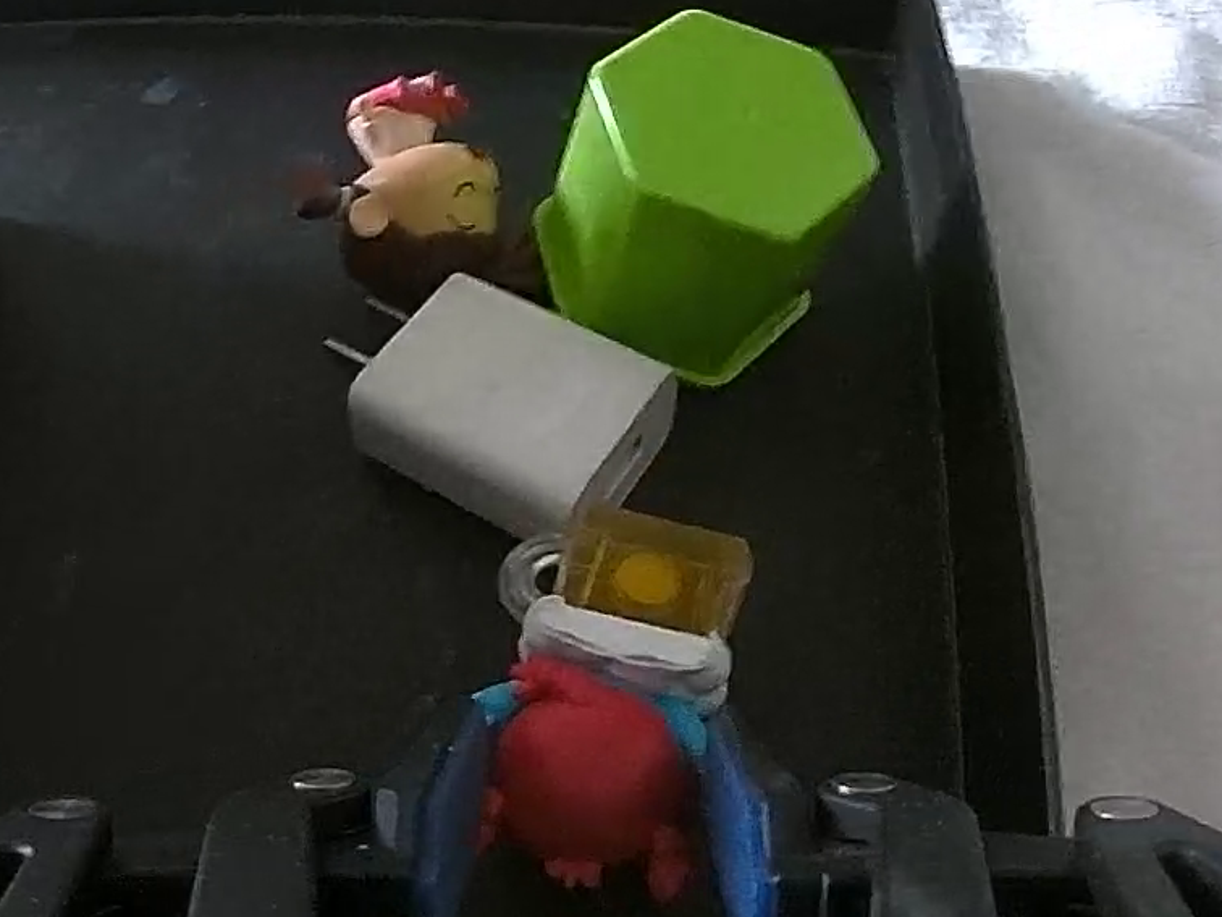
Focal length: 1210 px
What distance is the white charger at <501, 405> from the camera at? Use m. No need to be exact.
0.19 m.

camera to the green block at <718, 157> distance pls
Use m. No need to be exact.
0.18 m.

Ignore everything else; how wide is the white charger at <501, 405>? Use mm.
46 mm.

